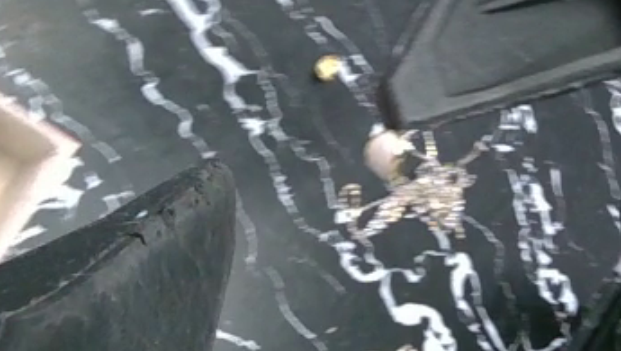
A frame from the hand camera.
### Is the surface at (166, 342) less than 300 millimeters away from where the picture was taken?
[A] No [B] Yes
B

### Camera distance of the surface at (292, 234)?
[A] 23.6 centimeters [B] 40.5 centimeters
B

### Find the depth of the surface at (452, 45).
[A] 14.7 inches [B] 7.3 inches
B

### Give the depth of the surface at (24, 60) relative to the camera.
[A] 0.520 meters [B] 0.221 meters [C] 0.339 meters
C

